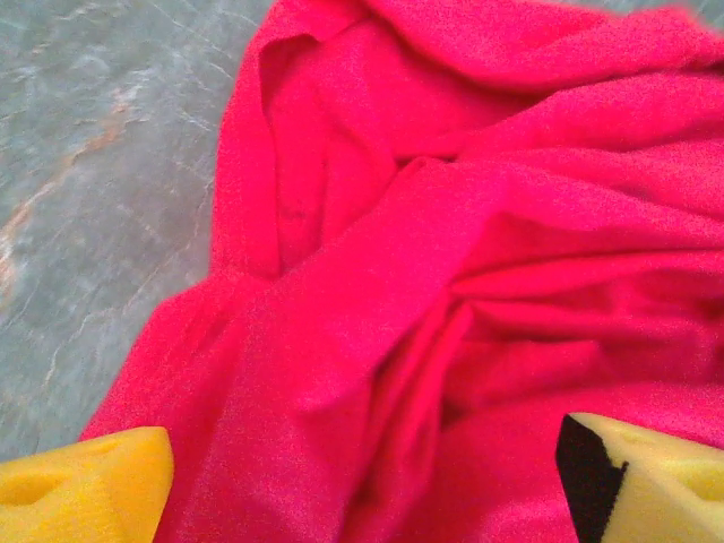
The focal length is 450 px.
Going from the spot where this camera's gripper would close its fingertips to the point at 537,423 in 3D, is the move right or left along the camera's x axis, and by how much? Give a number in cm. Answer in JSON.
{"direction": "right", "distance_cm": 5.4}

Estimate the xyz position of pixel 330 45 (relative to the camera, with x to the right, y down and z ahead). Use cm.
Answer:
(-1.1, -9.4, 18.3)

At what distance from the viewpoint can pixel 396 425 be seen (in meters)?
0.139

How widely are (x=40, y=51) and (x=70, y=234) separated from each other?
0.073 m

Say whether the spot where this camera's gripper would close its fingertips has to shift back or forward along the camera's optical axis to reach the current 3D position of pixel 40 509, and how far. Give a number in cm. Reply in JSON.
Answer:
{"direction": "back", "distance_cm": 3.3}

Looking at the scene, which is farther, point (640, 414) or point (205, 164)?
point (205, 164)

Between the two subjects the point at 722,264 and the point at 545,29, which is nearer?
the point at 722,264

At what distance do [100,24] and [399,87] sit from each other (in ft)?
0.404

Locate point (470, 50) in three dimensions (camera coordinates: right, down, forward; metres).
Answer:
(0.046, -0.090, 0.179)

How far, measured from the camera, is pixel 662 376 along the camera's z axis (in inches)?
6.12

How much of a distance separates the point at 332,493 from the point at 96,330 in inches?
4.48

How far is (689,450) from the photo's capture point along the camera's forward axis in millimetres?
73

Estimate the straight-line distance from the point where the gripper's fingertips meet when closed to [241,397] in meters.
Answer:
0.034

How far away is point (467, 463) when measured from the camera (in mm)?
134

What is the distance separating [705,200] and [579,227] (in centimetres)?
4.5

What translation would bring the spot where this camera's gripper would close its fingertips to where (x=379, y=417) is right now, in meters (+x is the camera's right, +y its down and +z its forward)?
(0.006, 0.010, 0.044)

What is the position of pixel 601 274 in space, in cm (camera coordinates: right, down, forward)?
(8.3, 0.1, 15.0)

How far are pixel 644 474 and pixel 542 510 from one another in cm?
6.1

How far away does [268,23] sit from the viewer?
0.597ft

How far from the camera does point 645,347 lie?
15.6cm

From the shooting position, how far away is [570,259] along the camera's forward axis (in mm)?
153

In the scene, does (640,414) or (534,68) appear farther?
(534,68)

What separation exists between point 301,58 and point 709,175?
155 mm

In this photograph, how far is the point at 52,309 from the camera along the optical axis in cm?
16.7

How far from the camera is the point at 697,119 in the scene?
0.172 meters
